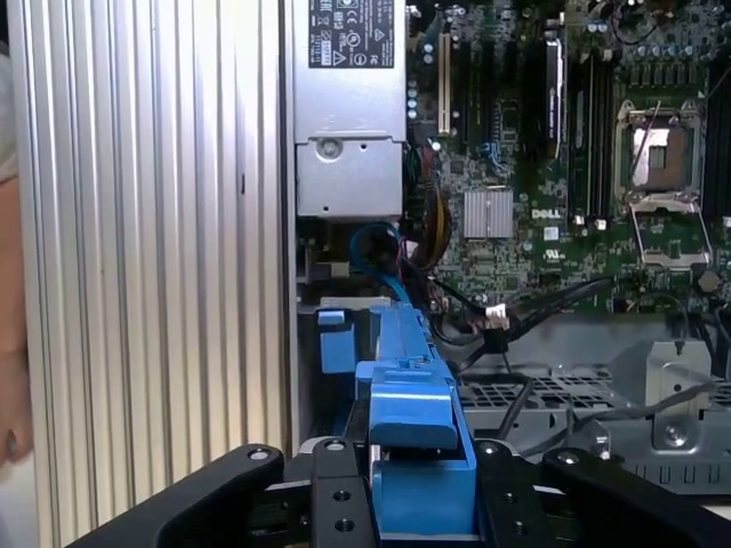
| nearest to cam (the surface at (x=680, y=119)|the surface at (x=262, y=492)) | The surface at (x=262, y=492) |
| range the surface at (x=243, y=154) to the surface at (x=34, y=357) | 12 inches |
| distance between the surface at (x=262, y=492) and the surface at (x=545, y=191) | 15 inches |
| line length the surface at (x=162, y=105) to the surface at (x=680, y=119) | 19 inches |
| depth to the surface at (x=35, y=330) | 18 inches |
